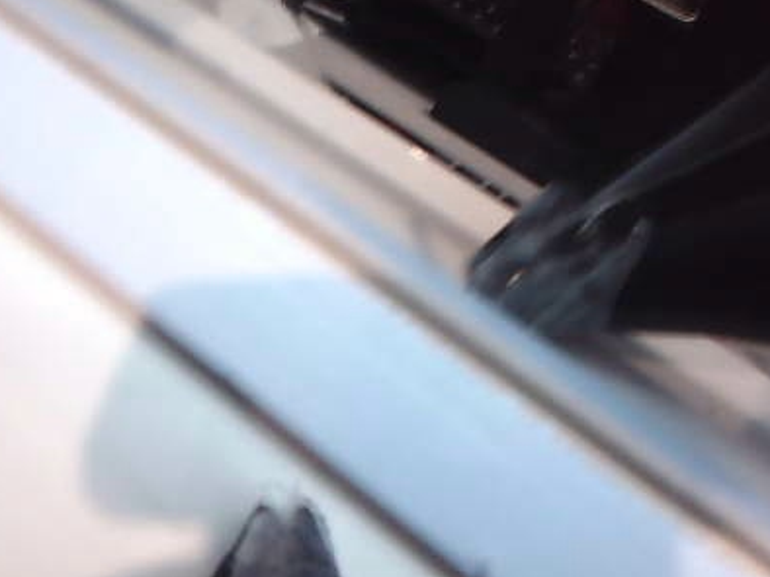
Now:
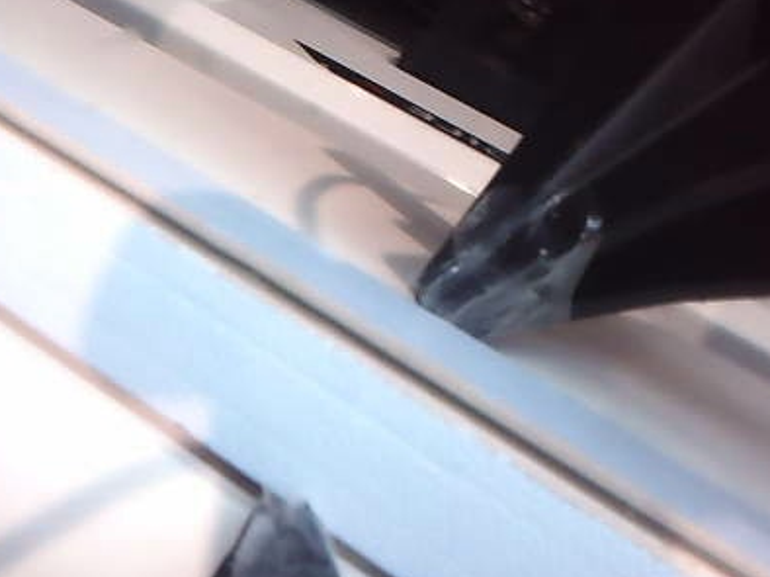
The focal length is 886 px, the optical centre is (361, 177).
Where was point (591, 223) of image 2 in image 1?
moved
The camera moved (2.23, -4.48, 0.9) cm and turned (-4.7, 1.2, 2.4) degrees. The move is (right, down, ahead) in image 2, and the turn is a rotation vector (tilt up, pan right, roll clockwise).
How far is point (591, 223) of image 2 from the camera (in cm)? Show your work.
In image 1: it moved, so can't triangulate
Depth by eye: about 10.7 cm
